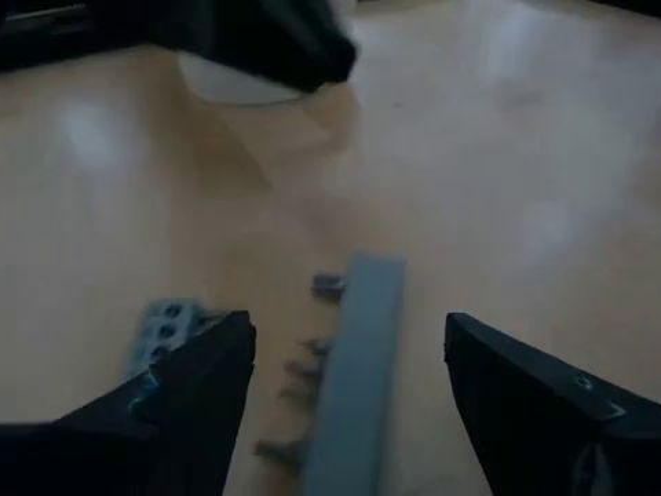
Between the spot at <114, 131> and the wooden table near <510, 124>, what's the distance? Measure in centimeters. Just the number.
22.0

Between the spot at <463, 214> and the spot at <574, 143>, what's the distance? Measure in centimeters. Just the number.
8.3

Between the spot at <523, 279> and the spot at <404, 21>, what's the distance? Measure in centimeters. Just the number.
29.5

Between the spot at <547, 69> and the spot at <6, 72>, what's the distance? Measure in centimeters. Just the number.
39.5

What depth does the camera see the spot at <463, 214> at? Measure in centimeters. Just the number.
18.6

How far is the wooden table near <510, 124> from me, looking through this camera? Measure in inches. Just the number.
9.5

